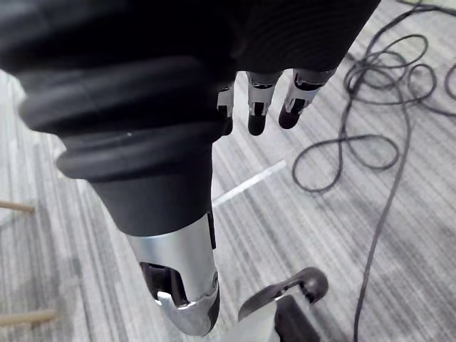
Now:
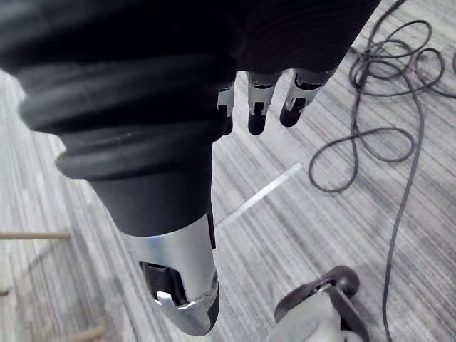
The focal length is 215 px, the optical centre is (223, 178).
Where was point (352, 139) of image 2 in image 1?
[339, 142]
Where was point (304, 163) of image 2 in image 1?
[289, 161]
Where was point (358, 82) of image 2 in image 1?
[351, 88]
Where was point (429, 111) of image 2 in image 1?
[417, 124]
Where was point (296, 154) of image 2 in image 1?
[282, 151]
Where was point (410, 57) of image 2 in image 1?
[404, 70]
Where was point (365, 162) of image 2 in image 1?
[349, 166]
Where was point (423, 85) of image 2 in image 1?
[414, 98]
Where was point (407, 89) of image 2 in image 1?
[398, 100]
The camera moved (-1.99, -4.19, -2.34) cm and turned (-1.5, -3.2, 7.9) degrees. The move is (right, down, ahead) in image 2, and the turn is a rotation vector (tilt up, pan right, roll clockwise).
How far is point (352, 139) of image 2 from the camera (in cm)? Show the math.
Match in image 1: (339, 142)
Lens distortion: small
Corrected for the turn = (339, 142) rotated by (1.5, 3.2, -7.9) degrees = (349, 118)
Parallax in y = 118 - 139 = -21 px
Pixels from centre = 118 - 178 = -60 px
Depth = (focal length * move down - pixels from centre * move ahead) / parallax = (215 * (-4.19) - (-60) * (-2.34)) / (-21) = (-900.85 - 140.4) / (-21) = -1041.25 / (-21) = 49.6 cm
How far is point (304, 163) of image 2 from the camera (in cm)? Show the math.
Match in image 1: (289, 161)
Lens distortion: small
Corrected for the turn = (289, 161) rotated by (1.5, 3.2, -7.9) degrees = (299, 145)
Parallax in y = 145 - 163 = -18 px
Pixels from centre = 145 - 178 = -33 px
Depth = (focal length * move down - pixels from centre * move ahead) / parallax = (215 * (-4.19) - (-33) * (-2.34)) / (-18) = (-900.85 - 77.22) / (-18) = -978.07 / (-18) = 54.3 cm
